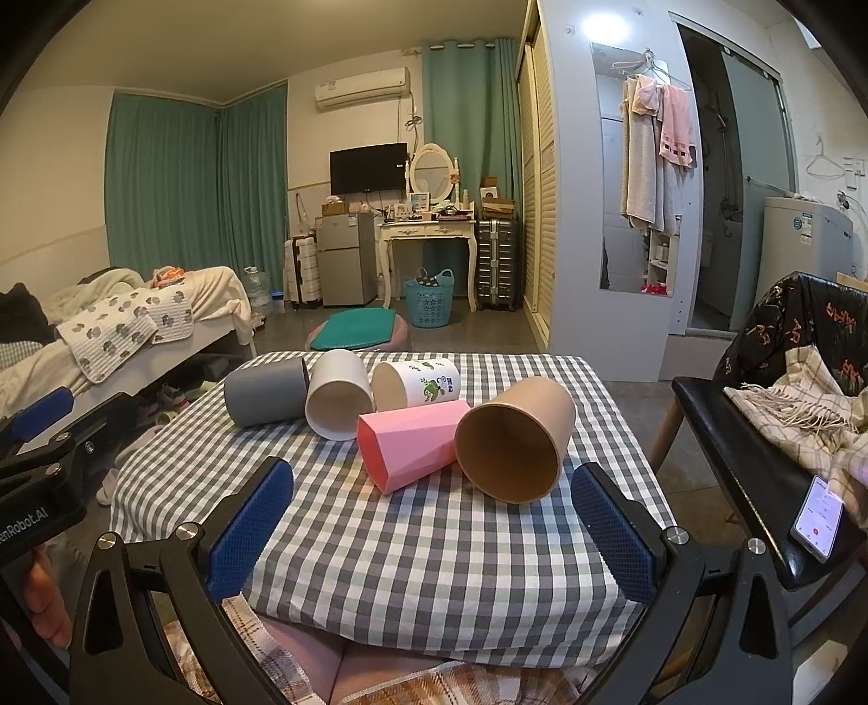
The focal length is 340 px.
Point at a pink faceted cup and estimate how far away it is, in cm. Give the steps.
Position in the image: (413, 442)
Endpoints: (410, 407), (421, 478)
Span in pixels = sqrt((421 - 410)^2 + (478 - 407)^2) = 72 px
Actual span ≈ 6.0 cm
Depth = focal length * actual span / span in pixels = 340 * 6.0 / 72 = 28.3 cm
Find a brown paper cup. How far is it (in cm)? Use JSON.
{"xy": [516, 440], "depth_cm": 31.0}
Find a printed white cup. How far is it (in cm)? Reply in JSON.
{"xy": [418, 384], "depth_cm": 33.9}
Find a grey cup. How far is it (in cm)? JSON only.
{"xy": [265, 391], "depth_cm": 34.2}
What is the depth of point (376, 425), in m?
0.256
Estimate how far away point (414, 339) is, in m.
2.079
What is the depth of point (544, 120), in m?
1.468
